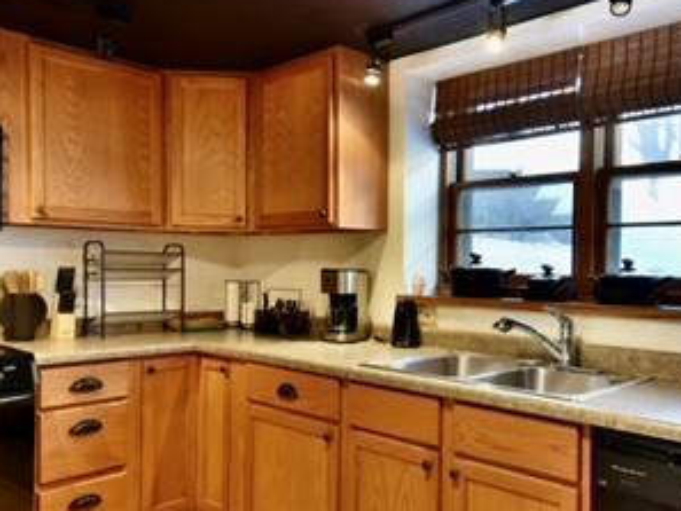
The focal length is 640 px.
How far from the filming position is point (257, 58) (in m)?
3.15

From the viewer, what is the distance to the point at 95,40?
2943 mm

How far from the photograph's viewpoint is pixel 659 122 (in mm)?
2316

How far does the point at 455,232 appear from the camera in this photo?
9.95 feet

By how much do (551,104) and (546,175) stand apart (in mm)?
291

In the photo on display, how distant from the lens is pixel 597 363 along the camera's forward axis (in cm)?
220

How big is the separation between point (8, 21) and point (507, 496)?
2.61m

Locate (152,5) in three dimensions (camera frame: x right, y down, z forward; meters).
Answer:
(-0.69, -0.94, 2.55)

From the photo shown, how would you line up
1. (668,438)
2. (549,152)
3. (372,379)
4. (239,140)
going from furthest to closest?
1. (239,140)
2. (549,152)
3. (372,379)
4. (668,438)

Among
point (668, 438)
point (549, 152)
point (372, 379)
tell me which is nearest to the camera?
point (668, 438)

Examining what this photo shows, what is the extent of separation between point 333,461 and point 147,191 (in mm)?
1668

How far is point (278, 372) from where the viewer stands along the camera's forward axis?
2.54 meters

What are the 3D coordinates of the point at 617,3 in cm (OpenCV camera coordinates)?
(87, -79, 196)

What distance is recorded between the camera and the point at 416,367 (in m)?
2.39

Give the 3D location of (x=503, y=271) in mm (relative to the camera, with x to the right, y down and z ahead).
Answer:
(699, 70, 2668)

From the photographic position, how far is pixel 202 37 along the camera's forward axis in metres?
2.87

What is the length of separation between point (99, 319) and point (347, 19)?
1850 millimetres

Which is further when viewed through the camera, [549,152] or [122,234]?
[122,234]

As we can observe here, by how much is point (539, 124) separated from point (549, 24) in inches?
15.2

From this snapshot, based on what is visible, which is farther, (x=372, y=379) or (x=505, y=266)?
(x=505, y=266)

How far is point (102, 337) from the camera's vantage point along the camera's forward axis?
3.12 meters

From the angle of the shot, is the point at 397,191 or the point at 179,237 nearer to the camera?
the point at 397,191

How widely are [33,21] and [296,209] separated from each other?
1.29 metres
